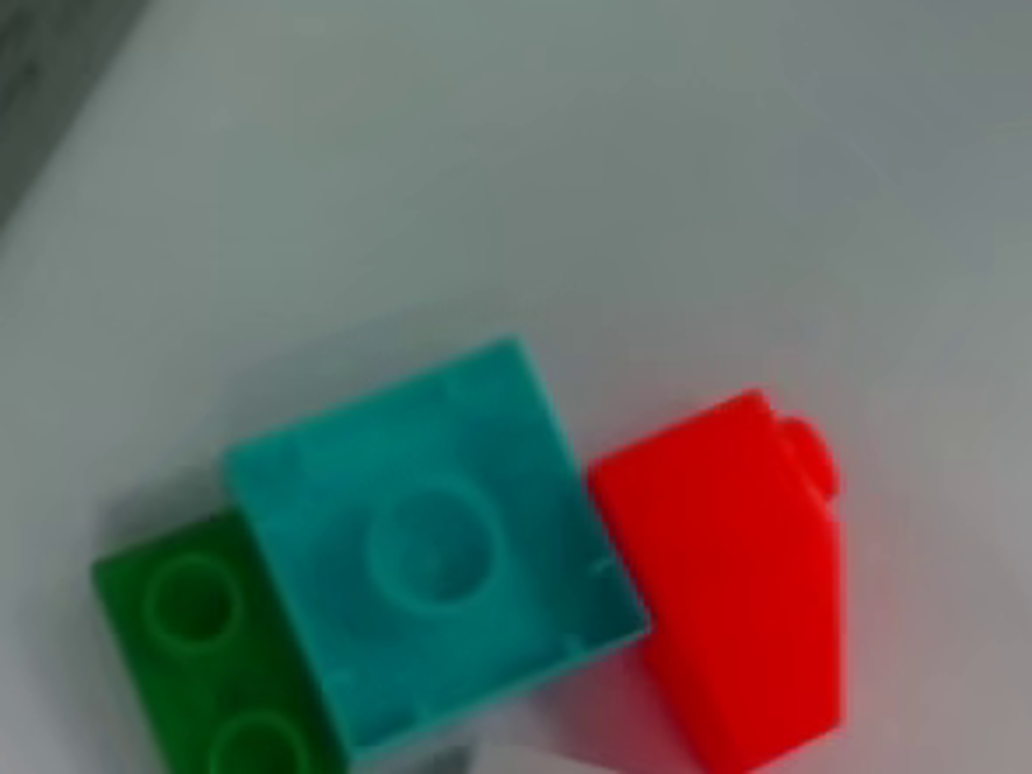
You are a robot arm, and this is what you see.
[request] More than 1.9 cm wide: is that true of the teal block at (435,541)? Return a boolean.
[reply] true
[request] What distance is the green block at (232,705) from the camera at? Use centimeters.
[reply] 19.4 cm
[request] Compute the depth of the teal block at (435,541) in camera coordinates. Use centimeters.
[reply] 20.0 cm
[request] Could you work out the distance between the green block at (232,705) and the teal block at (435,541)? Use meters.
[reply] 0.024 m
